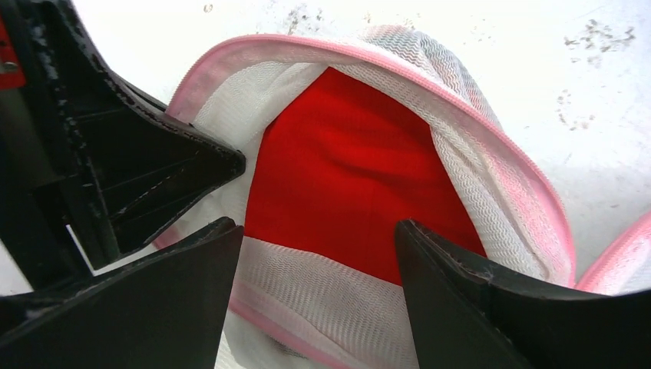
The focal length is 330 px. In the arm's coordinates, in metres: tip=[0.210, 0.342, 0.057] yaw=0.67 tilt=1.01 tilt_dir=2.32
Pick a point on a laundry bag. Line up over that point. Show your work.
Laundry bag: at (355, 117)
Where the gripper would land: (320, 225)
Error right in the image ≈ 0.018 m
Error up in the image ≈ 0.048 m
Image right, in the arm's axes = (cos(yaw), sin(yaw)) = (cos(0.67), sin(0.67)) = (0.784, 0.621)
Image up, in the arm's axes = (-sin(yaw), cos(yaw)) = (-0.621, 0.784)
Move = error right × image right + error up × image up = 0.018 × (0.784, 0.621) + 0.048 × (-0.621, 0.784) = (-0.016, 0.049) m
New position = tip + move = (0.210, 0.342) + (-0.016, 0.049) = (0.194, 0.391) m
Length of the move = √((-0.016)² + 0.049²) = 0.052 m
Lined up already (within 0.02 m)? 0.052 ≥ 0.02, so no
